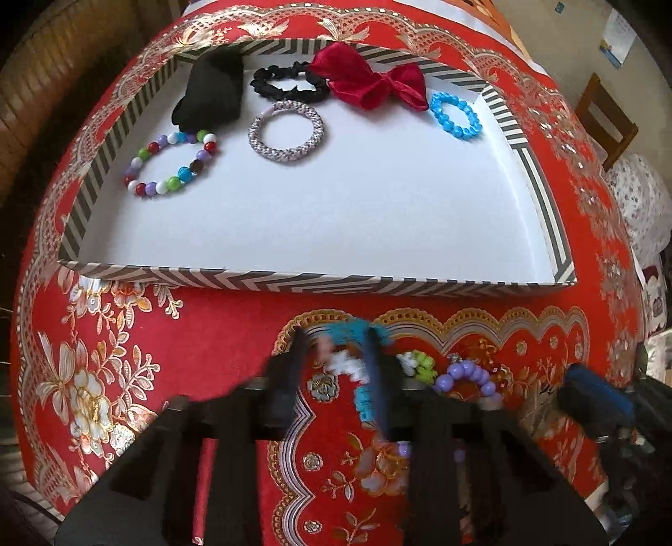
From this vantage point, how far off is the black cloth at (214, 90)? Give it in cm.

Close to 13.7 cm.

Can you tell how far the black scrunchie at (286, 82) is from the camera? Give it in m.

0.184 m, roughly.

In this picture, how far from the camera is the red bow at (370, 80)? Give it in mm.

It's 167 mm away.

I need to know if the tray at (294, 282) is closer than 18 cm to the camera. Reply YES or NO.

YES

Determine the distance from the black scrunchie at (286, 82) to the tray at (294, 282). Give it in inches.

roughly 7.7 in

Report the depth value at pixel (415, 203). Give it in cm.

About 15.9 cm from the camera.

